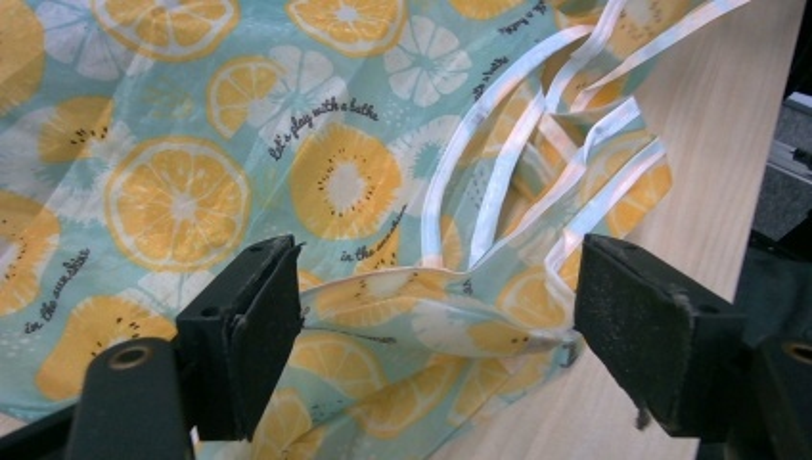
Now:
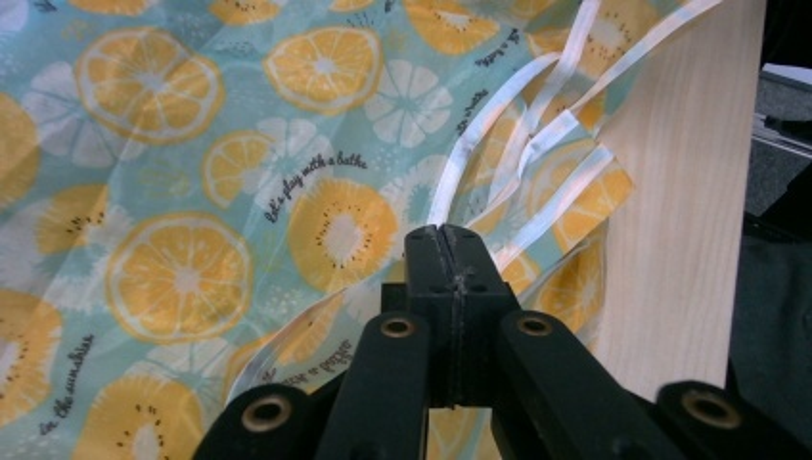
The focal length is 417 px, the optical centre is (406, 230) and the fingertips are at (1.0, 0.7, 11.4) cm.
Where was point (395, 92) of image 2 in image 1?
[415, 49]
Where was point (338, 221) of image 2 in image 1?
[342, 169]
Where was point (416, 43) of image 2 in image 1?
[442, 2]
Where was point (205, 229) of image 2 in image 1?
[206, 157]
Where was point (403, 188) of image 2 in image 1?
[411, 145]
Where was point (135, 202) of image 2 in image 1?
[138, 120]
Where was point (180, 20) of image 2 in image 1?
out of view
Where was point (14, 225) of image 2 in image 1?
[17, 129]
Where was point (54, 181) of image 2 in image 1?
[59, 88]
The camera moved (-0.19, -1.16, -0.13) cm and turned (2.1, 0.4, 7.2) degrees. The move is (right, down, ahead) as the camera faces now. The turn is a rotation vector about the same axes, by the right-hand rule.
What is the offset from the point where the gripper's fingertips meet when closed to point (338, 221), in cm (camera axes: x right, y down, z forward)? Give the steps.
In image 1: (342, 169)
Lens distortion: small
Without the rotation = (342, 169) rotated by (-2.1, -0.4, -7.2) degrees = (333, 193)
Disparity in y = 193 − 221 = -28 px
Pixels from centre = 193 − 230 = -37 px
Depth = (focal length × move down − pixels from centre × move ahead) ÷ disparity = (417 × (-1.16) − (-37) × (-0.13)) ÷ (-28) = (-483.72 − 4.81) ÷ (-28) = -488.53 ÷ (-28) = 17.4 cm
Right of the camera = (x − centre x) × depth ÷ focal length = (338 − 406) × 17.4 ÷ 417 = -2.8 cm
Down from the camera = (y − centre y) × depth ÷ focal length = (221 − 230) × 17.4 ÷ 417 = -0.4 cm
Offset = (right, down, depth) − fingertips = (-2.8, -0.4, 17.4) − (1.0, 0.7, 11.4) = (-3.8, -1.1, 6.0) cm
Would closing now pinch that exact spot? no
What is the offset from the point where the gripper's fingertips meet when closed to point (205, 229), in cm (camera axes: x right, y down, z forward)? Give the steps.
In image 1: (206, 157)
Lens distortion: small
Without the rotation = (206, 157) rotated by (-2.1, -0.4, -7.2) degrees = (197, 198)
Disparity in y = 198 − 229 = -31 px
Pixels from centre = 198 − 230 = -32 px
Depth = (focal length × move down − pixels from centre × move ahead) ÷ disparity = (417 × (-1.16) − (-32) × (-0.13)) ÷ (-31) = (-483.72 − 4.16) ÷ (-31) = -487.88 ÷ (-31) = 15.7 cm
Right of the camera = (x − centre x) × depth ÷ focal length = (205 − 406) × 15.7 ÷ 417 = -7.6 cm
Down from the camera = (y − centre y) × depth ÷ focal length = (229 − 230) × 15.7 ÷ 417 = 0.0 cm
Offset = (right, down, depth) − fingertips = (-7.6, 0.0, 15.7) − (1.0, 0.7, 11.4) = (-8.6, -0.7, 4.3) cm
Would closing now pinch that exact spot? no
